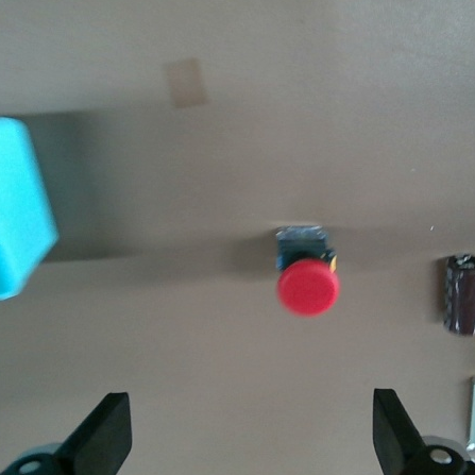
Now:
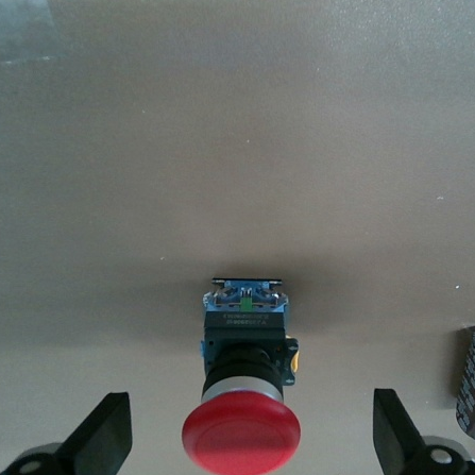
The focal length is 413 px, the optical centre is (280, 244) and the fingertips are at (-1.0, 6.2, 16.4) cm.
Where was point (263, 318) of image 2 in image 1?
[313, 242]
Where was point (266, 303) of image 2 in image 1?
[314, 235]
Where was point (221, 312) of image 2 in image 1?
[288, 240]
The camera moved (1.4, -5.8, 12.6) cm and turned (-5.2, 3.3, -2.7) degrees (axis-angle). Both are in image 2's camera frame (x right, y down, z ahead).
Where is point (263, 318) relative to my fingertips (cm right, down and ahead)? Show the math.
Match in image 1: (313, 242)
Lens distortion: small
Corrected for the turn = (313, 242) rotated by (5.2, -3.3, 2.7) degrees = (290, 205)
Shift in y = 205 - 318 = -113 px
Pixels from centre = 205 - 244 = -39 px
Depth = (focal length * move down - pixels from centre * move ahead) / shift = (413 * (-5.8) - (-39) * 12.6) / (-113) = (-2395.4 - (-491.4)) / (-113) = -1904 / (-113) = 16.8 cm
Right of the camera = (x - centre x) * depth / focal length = (263 - 280) * 16.8 / 413 = -0.7 cm
Down from the camera = (y - centre y) * depth / focal length = (318 - 244) * 16.8 / 413 = 3.0 cm
Offset = (right, down, depth) - fingertips = (-0.7, 3.0, 16.8) - (-1.0, 6.2, 16.4) = (0.3, -3.2, 0.4) cm
Between the fingers? no
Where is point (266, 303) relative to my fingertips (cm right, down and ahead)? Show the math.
Match in image 1: (314, 235)
Lens distortion: small
Corrected for the turn = (314, 235) rotated by (5.2, -3.3, 2.7) degrees = (292, 198)
Shift in y = 198 - 303 = -105 px
Pixels from centre = 198 - 244 = -46 px
Depth = (focal length * move down - pixels from centre * move ahead) / shift = (413 * (-5.8) - (-46) * 12.6) / (-105) = (-2395.4 - (-579.6)) / (-105) = -1815.8 / (-105) = 17.3 cm
Right of the camera = (x - centre x) * depth / focal length = (266 - 280) * 17.3 / 413 = -0.6 cm
Down from the camera = (y - centre y) * depth / focal length = (303 - 244) * 17.3 / 413 = 2.5 cm
Offset = (right, down, depth) - fingertips = (-0.6, 2.5, 17.3) - (-1.0, 6.2, 16.4) = (0.4, -3.7, 0.9) cm
Between the fingers? no
